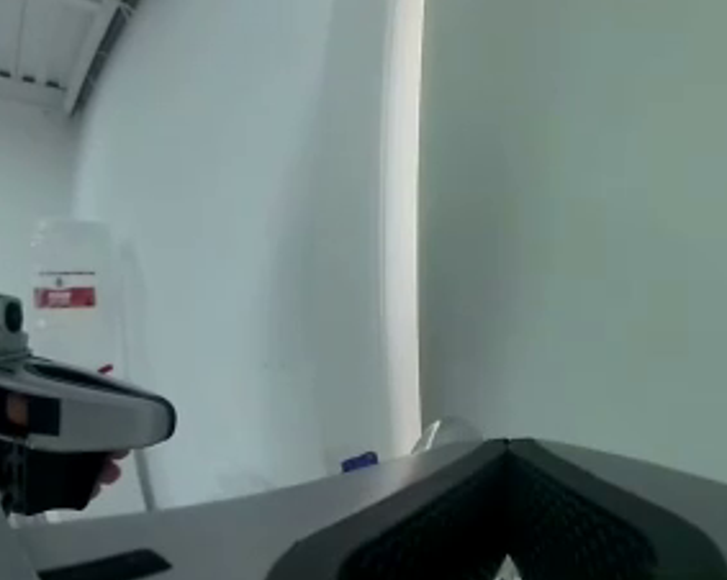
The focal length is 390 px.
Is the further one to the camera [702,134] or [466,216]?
[466,216]

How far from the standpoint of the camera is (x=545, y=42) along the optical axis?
398 millimetres

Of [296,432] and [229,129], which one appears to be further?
[229,129]

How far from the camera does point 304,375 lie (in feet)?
1.713

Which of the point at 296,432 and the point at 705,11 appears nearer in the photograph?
the point at 705,11

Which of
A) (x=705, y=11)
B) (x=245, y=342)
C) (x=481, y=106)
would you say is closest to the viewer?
(x=705, y=11)

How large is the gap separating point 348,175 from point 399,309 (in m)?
0.202

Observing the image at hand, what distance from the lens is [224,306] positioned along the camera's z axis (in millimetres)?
687

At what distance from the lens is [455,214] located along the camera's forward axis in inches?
20.05

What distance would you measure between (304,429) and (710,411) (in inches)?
19.30

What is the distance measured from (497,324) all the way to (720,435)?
0.291 meters

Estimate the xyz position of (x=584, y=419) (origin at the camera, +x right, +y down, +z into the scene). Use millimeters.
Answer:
(239, 158, 386)

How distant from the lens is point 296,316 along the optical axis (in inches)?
20.82

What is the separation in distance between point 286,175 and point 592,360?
460 millimetres

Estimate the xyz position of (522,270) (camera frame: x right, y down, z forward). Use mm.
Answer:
(187, -21, 437)

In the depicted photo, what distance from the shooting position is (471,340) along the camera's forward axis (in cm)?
49.7

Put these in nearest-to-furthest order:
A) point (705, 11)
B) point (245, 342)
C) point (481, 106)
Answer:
1. point (705, 11)
2. point (481, 106)
3. point (245, 342)

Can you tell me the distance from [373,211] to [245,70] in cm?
38.3

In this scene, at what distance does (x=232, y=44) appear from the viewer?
710 mm

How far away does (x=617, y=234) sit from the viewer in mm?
348

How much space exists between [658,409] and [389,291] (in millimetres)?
384

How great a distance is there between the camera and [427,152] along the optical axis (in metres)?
0.545

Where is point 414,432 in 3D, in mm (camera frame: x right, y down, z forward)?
(69, 218, 590)
